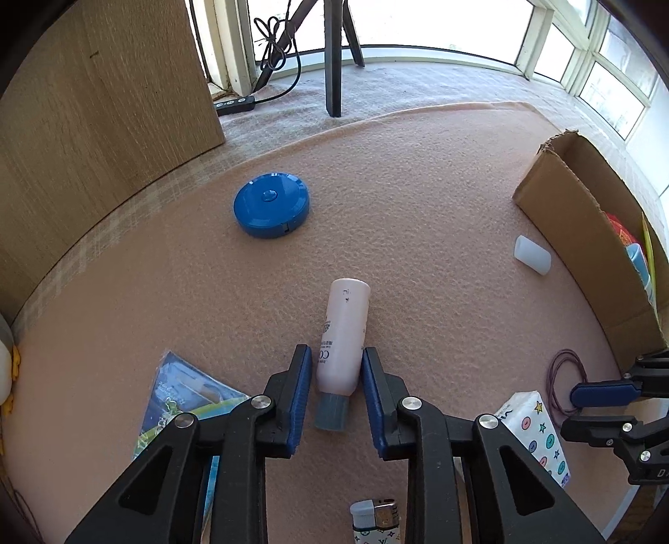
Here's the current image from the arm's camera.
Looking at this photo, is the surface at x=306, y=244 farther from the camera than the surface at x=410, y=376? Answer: yes
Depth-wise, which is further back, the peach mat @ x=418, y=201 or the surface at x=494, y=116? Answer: the surface at x=494, y=116
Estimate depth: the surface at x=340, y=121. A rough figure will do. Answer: 218 mm
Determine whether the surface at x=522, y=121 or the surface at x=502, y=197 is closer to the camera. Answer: the surface at x=502, y=197
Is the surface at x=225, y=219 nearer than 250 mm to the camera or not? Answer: yes
